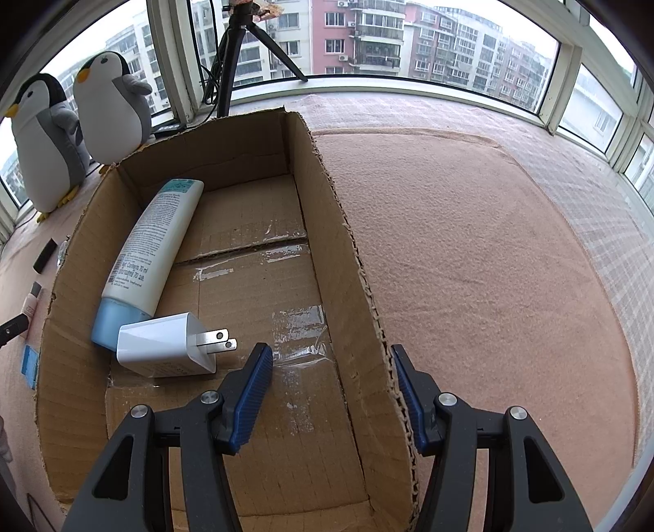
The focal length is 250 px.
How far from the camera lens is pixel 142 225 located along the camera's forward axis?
0.14 m

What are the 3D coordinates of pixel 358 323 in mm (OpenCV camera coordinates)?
(11, 14, 88)

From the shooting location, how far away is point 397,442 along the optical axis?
2.52 inches

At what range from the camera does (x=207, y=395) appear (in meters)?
0.07

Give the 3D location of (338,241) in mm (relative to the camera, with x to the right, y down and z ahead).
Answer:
(4, -17, 102)

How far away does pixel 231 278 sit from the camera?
0.496 feet

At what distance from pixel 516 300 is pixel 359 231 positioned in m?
0.13

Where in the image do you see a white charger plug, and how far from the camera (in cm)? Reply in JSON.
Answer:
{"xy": [164, 346], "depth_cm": 9.4}

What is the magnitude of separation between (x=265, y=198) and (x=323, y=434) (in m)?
0.17

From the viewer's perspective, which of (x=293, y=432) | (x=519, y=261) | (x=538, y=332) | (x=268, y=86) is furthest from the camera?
(x=268, y=86)

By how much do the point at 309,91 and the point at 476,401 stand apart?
0.47m

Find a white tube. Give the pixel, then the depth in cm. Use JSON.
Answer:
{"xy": [151, 242], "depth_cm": 13.2}

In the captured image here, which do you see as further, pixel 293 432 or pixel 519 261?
pixel 519 261

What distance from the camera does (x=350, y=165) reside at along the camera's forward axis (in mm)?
216

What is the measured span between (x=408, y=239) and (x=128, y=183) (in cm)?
24.1

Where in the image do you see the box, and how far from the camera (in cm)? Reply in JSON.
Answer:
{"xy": [352, 253], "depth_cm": 8.8}

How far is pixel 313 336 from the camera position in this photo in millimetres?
132

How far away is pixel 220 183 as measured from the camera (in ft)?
0.63

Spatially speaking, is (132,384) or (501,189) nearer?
(132,384)

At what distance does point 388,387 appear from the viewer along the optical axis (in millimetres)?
69
